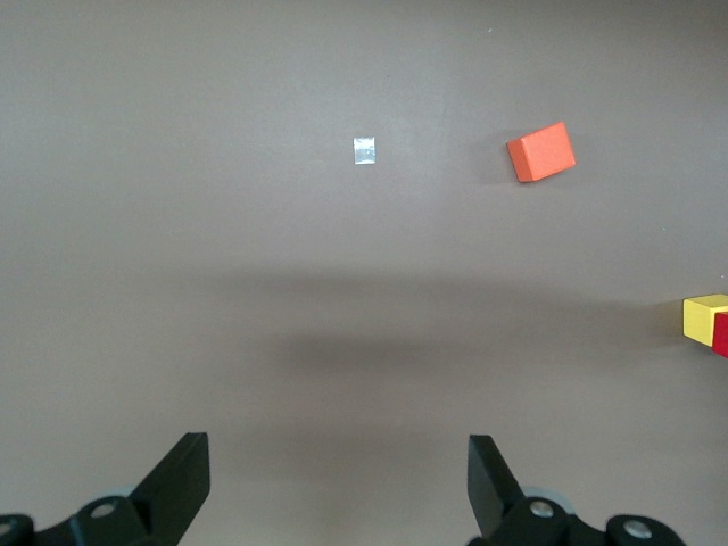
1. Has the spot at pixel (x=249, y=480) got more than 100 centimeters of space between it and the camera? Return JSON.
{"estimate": false}
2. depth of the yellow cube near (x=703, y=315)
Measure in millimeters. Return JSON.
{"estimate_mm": 525}
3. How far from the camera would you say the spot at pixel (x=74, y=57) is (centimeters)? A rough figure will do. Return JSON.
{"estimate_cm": 50}
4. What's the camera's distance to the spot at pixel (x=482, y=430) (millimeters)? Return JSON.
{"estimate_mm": 583}
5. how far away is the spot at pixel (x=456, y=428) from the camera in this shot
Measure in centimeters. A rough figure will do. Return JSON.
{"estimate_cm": 58}
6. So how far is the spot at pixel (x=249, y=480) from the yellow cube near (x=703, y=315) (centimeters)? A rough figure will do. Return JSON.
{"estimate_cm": 61}
